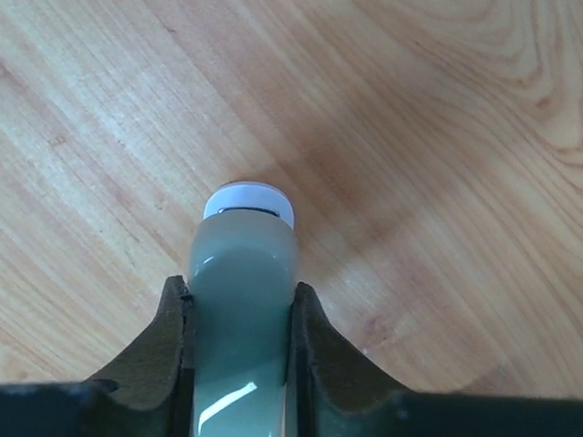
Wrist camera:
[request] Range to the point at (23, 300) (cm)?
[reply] 17.1 centimeters
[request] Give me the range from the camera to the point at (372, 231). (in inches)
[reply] 6.8 inches
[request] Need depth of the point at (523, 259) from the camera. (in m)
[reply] 0.177 meters
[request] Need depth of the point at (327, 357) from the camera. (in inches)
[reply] 3.6 inches
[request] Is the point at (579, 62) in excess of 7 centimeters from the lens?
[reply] Yep
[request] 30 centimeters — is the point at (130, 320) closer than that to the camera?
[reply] Yep
